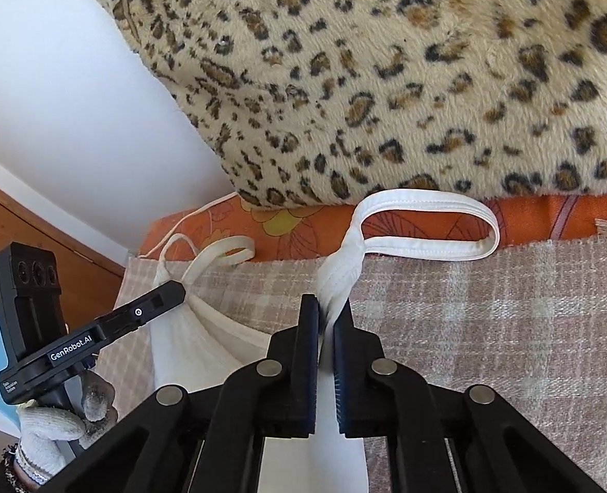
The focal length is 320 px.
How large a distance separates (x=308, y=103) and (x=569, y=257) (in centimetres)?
17.1

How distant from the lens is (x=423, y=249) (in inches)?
6.75

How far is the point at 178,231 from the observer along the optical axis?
43.3cm

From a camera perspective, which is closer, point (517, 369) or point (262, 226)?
point (517, 369)

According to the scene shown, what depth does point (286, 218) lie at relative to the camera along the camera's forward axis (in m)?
0.278

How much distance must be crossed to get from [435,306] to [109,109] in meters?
0.511

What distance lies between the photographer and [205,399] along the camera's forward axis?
72 millimetres

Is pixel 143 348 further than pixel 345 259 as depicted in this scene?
Yes

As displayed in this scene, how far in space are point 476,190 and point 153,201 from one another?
72.7cm

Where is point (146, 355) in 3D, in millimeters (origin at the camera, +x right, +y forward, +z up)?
(-187, 333, -132)

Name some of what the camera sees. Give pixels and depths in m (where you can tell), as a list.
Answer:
- plaid blanket [549,363]: 0.103 m
- knit glove [53,425]
- curve [214,327]: 0.217 m

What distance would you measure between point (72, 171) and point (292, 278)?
0.873 meters

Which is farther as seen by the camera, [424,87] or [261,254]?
[261,254]

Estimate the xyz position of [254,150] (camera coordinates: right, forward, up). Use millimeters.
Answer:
(-38, 240, 75)

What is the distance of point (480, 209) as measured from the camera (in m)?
0.145

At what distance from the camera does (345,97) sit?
0.549 feet

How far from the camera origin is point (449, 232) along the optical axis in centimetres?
17.1

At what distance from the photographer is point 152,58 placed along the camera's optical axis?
0.207m
